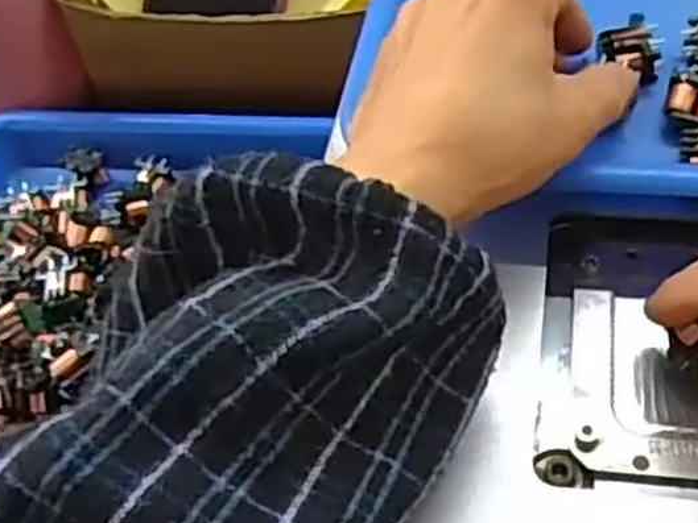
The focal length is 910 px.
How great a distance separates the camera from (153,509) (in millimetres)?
185

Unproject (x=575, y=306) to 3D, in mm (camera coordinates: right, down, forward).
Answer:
(71, 14, 277)

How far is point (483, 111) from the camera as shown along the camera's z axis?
0.236m

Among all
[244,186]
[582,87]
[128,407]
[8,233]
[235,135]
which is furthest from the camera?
[235,135]

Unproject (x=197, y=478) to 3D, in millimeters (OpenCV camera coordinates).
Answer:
(-30, 44, 192)

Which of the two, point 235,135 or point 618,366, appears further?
point 235,135

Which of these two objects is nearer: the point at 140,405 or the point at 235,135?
the point at 140,405

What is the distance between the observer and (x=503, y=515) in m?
0.238

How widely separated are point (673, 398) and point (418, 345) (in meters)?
0.088

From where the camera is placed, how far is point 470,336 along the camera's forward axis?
0.737 feet

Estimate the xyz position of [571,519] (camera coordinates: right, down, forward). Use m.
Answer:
(0.059, 0.068, 0.236)

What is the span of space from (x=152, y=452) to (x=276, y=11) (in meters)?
0.371

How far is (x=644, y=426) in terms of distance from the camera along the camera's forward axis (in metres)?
0.250

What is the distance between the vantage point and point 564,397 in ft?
0.846

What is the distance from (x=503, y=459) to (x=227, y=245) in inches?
3.69

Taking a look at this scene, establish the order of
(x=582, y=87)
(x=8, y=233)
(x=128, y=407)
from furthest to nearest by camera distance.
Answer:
(x=8, y=233)
(x=582, y=87)
(x=128, y=407)

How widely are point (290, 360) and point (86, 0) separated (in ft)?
1.257

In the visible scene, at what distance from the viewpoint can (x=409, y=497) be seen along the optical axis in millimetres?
209

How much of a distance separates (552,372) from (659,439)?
0.036m

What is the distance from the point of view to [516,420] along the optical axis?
0.833 feet

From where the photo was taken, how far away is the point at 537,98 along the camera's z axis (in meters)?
0.242

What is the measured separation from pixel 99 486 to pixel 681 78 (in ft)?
0.739

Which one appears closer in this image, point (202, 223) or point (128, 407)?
point (128, 407)
